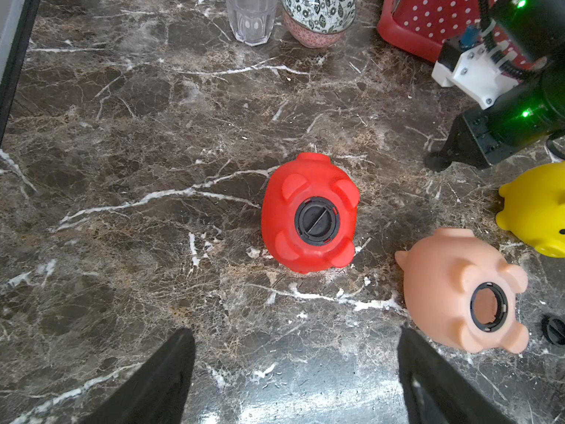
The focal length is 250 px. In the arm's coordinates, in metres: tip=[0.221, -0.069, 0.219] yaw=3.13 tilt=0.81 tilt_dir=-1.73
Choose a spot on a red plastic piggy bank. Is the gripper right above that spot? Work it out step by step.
Red plastic piggy bank: pixel (310, 207)
Spot straight below the gripper: (268, 309)
Error right in the image ≈ 0.032 m
Error up in the image ≈ 0.088 m
Image right, in the arm's axes = (cos(yaw), sin(yaw)) = (cos(3.13), sin(3.13)) = (-1.000, 0.012)
Image up, in the arm's axes = (-sin(yaw), cos(yaw)) = (-0.012, -1.000)
Move = error right × image right + error up × image up = 0.032 × (-1.000, 0.012) + 0.088 × (-0.012, -1.000) = (-0.033, -0.088) m
New position = tip + move = (0.221, -0.069) + (-0.033, -0.088) = (0.188, -0.157) m
Distance to move = √((-0.033)² + (-0.088)²) = 0.094 m
Lined up (within 0.02 m)? 0.094 ≥ 0.02, so no
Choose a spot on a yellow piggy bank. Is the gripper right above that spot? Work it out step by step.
Yellow piggy bank: pixel (558, 213)
Spot straight below the gripper: (268, 309)
Error right in the image ≈ 0.342 m
Error up in the image ≈ 0.100 m
Image right, in the arm's axes = (cos(yaw), sin(yaw)) = (cos(3.13), sin(3.13)) = (-1.000, 0.012)
Image up, in the arm's axes = (-sin(yaw), cos(yaw)) = (-0.012, -1.000)
Move = error right × image right + error up × image up = 0.342 × (-1.000, 0.012) + 0.100 × (-0.012, -1.000) = (-0.343, -0.096) m
New position = tip + move = (0.221, -0.069) + (-0.343, -0.096) = (-0.122, -0.165) m
Distance to move = √((-0.343)² + (-0.096)²) = 0.356 m
Lined up (within 0.02 m)? 0.356 ≥ 0.02, so no
